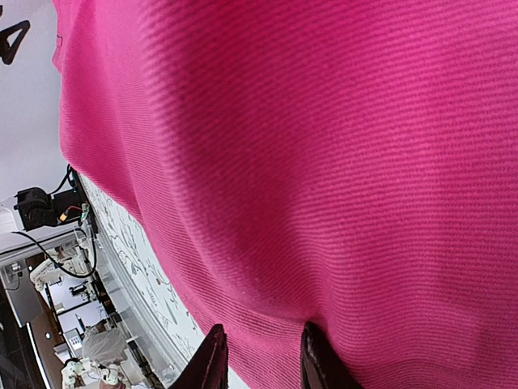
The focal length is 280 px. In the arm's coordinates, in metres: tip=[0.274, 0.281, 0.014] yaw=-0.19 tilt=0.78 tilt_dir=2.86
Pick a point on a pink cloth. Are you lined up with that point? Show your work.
Pink cloth: at (324, 162)
Going straight down, the gripper lands at: (275, 325)
Offset right in the picture ≈ 0.015 m
Offset up in the picture ≈ 0.065 m
Picture right, in the arm's axes = (cos(yaw), sin(yaw)) = (cos(-0.19), sin(-0.19)) = (0.982, -0.189)
Picture up, in the arm's axes = (-sin(yaw), cos(yaw)) = (0.189, 0.982)
Move = offset right · picture right + offset up · picture up = 0.015 · (0.982, -0.189) + 0.065 · (0.189, 0.982) = (0.027, 0.061) m
Target = tip + move = (0.274, 0.281) + (0.027, 0.061) = (0.301, 0.342) m
Length of the move = √(0.027² + 0.061²) = 0.067 m
Lined up (within 0.02 m)? 0.067 ≥ 0.02, so no
